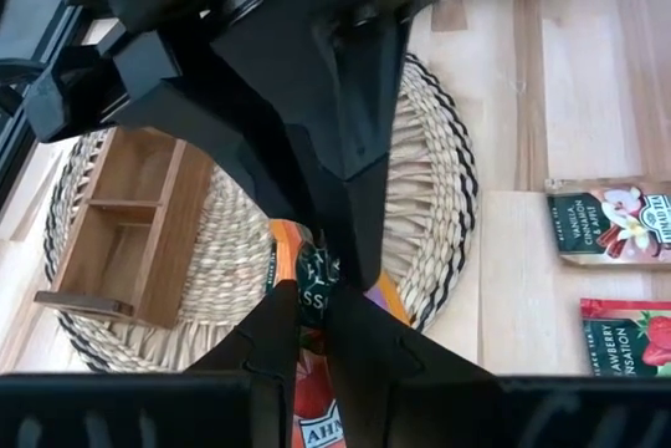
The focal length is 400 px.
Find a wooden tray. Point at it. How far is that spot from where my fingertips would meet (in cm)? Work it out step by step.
Where the fingertips would meet: pixel (313, 298), depth ≈ 11.0 cm
Wooden tray: pixel (126, 260), depth ≈ 33.3 cm
Forward = object depth − fingertip depth = 33.3 − 11.0 = 22.3 cm
Right of the fingertips ≈ -13.4 cm
Down from the fingertips ≈ 0.8 cm
Total distance = √(forward² + right² + down²) = √(22.3² + (-13.4)² + 0.8²) = 26.0 cm
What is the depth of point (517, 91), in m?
0.316
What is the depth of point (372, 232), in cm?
10.8
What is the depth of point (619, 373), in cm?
22.7
